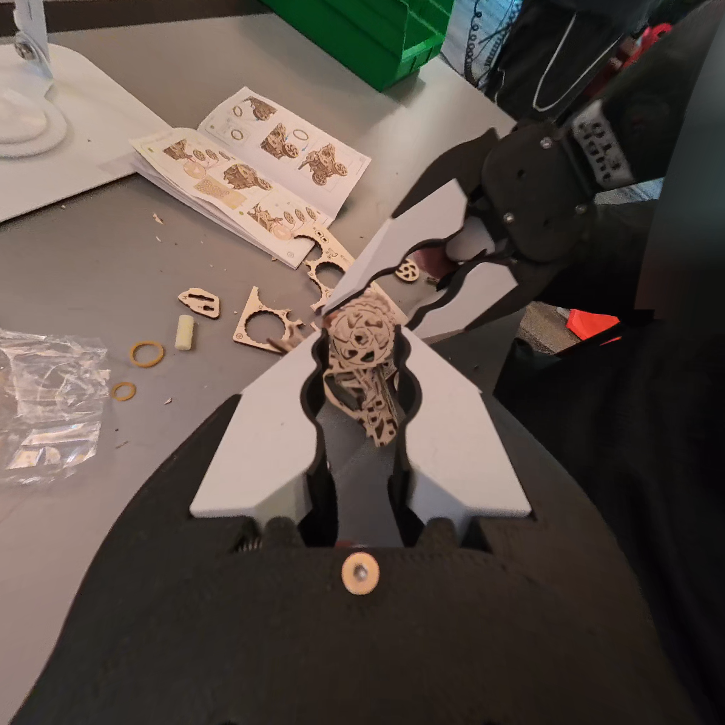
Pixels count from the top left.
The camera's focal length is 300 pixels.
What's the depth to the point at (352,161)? 0.343 metres
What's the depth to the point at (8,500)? 0.163 metres
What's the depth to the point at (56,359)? 0.191 metres
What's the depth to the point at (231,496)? 0.065 metres
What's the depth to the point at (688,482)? 0.160 metres
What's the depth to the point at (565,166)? 0.166 metres
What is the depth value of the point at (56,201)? 0.235 metres
